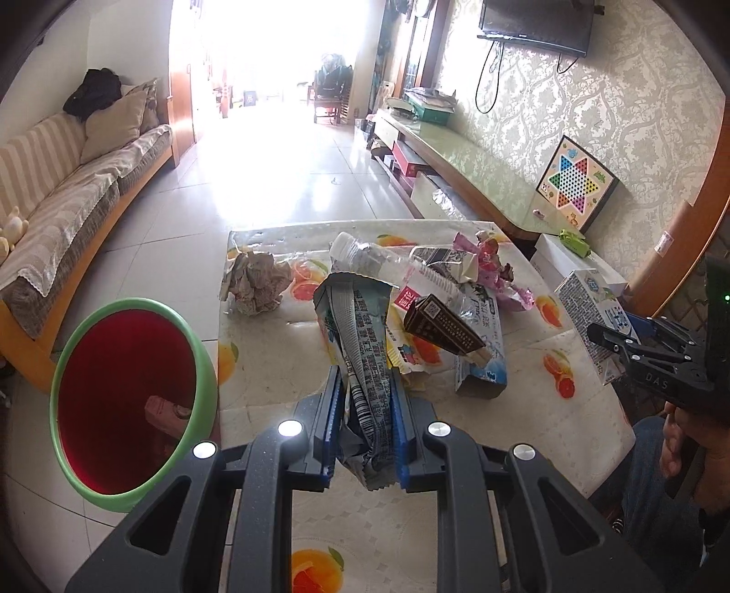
Of the desk at column 274, row 365 and the crumpled printed wrapper at column 361, row 338, the more distant from the viewpoint is the desk.
Compared with the surface at column 566, row 356, the surface at column 336, row 68 is farther from the lens by 177 cm.
In camera coordinates, the green-rimmed bin at column 132, row 397 has a depth of 30 cm.
The surface at column 234, row 277 appears at a camera distance of 28 cm.
The photo places the surface at column 528, row 210 at a depth of 76 cm.
From the viewpoint of this photo, the surface at column 163, row 319 is 26 cm away.
In the depth comparison of the surface at column 288, row 79 and the surface at column 483, row 213, the closer one is the surface at column 483, row 213.
